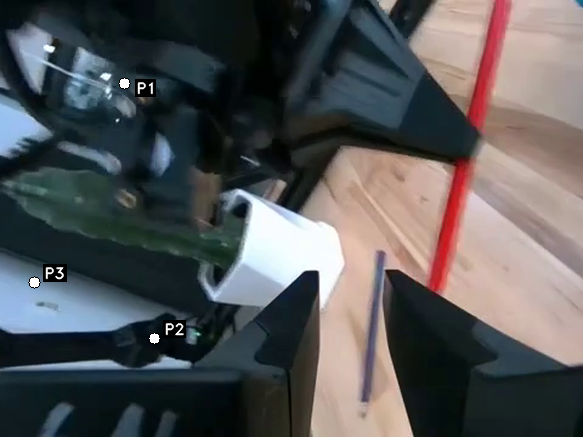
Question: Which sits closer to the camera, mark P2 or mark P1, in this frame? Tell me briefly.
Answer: Mark P1 is closer to the camera.

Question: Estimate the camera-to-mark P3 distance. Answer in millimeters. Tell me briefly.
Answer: The depth is 2839 mm.

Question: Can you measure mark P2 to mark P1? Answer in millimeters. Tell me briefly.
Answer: About 742 mm, straight-line.

